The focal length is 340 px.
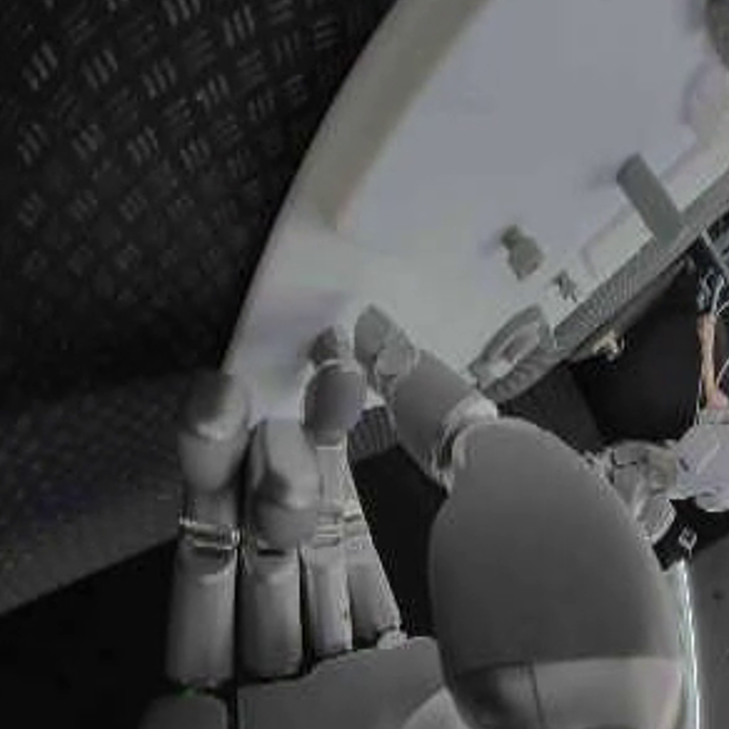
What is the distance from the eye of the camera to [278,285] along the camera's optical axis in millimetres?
103

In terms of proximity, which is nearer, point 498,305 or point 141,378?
point 141,378

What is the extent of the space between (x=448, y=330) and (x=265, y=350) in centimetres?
12.0

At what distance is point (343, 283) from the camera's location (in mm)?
119

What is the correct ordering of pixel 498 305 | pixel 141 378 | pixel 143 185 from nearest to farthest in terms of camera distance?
pixel 143 185 < pixel 141 378 < pixel 498 305

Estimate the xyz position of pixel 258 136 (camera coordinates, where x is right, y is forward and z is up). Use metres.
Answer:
(-0.025, 0.073, 0.044)

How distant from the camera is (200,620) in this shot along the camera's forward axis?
0.073m

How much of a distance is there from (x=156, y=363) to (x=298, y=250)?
0.182 ft

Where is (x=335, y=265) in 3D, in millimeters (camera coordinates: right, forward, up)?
(-9, 110, 26)

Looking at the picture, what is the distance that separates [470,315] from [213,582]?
0.599 ft

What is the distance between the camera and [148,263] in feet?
0.259

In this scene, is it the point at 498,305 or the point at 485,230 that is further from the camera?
the point at 498,305

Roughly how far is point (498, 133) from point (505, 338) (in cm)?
19.8

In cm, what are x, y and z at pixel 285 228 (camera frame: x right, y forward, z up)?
(-2.1, 9.0, 3.0)

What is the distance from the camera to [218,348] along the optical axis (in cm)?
11.5

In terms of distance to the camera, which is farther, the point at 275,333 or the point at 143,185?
the point at 275,333

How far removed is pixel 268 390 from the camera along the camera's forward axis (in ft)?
0.481

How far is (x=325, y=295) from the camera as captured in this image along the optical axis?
0.119 meters

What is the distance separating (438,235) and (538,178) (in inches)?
1.59

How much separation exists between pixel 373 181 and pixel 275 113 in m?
0.026

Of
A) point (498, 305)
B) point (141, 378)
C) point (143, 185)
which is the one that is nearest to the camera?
point (143, 185)

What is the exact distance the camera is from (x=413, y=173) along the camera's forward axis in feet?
0.257

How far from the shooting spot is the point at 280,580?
0.084 metres
